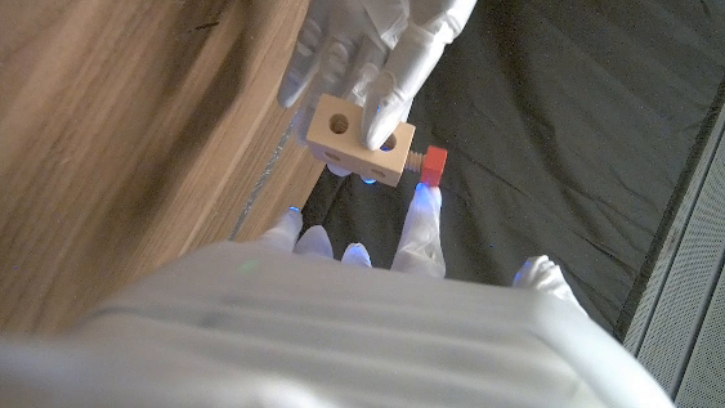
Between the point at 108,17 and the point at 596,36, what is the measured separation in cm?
96.4

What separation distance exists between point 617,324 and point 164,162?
0.927m

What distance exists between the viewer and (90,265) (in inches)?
8.63

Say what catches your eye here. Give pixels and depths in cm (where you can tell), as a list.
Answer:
- wooden block (361, 139): 19.0 cm
- red-headed screw (429, 165)

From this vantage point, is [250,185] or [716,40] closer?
[250,185]

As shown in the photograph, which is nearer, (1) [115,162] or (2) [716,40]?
(1) [115,162]

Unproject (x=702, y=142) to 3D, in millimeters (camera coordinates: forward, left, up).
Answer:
(676, -889, 150)

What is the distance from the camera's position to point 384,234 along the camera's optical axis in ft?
2.148

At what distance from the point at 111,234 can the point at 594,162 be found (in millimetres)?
896

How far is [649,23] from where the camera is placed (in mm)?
705

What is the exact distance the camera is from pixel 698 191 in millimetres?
1123

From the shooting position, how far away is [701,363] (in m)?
1.006

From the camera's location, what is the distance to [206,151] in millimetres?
276

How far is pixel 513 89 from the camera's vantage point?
69.5cm

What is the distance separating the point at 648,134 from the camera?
679 mm

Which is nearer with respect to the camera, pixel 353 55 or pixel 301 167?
pixel 353 55

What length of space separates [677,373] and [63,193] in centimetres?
179.7

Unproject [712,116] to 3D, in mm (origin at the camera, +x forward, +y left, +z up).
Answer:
(681, -923, 214)
